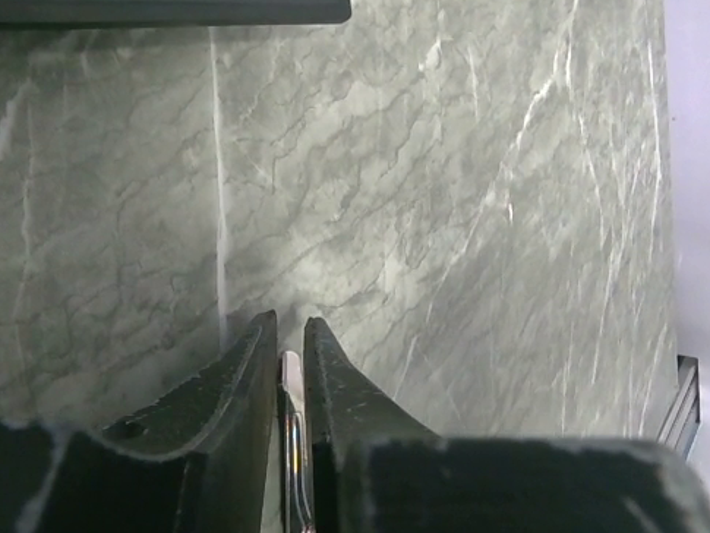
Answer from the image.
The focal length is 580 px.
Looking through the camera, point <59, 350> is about 11 cm away.
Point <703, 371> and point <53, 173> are 61 cm apart.
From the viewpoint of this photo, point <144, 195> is 12 cm away.
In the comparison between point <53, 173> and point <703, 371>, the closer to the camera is point <53, 173>.
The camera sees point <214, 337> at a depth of 14 cm.
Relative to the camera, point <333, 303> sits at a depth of 17 cm.
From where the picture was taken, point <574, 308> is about 32 cm away.
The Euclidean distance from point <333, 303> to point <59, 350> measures 8 cm.
